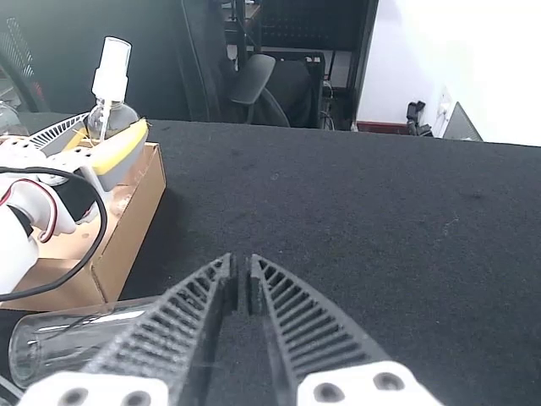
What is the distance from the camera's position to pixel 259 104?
3.211ft

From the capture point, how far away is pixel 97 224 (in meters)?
0.328

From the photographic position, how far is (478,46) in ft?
3.541

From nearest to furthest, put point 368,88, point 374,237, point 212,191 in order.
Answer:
point 374,237 < point 212,191 < point 368,88

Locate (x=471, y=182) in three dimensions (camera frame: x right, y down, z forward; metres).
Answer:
(0.200, -0.016, 0.373)

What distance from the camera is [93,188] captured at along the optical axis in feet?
0.870

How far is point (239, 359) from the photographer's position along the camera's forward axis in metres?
0.244

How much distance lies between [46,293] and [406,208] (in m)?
0.290

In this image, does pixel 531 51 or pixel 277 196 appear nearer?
pixel 277 196

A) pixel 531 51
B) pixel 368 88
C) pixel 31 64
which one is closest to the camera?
pixel 31 64

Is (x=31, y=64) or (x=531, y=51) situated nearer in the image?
(x=31, y=64)

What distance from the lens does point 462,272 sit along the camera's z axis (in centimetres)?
29.2

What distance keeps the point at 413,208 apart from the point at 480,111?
2.997ft

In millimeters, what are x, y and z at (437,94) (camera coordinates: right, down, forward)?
(627, -378, 1398)

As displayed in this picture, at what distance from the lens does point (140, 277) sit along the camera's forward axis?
29.1cm

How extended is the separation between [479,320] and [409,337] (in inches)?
2.07

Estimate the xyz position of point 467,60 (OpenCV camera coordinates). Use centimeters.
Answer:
(60.9, -41.5, 115.8)

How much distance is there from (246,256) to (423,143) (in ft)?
0.820

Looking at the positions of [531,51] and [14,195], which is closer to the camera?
[14,195]

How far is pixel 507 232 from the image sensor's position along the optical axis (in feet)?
1.058

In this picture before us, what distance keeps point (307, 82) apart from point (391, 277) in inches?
41.36

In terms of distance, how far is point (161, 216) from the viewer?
0.340 metres

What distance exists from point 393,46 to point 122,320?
5.010 feet
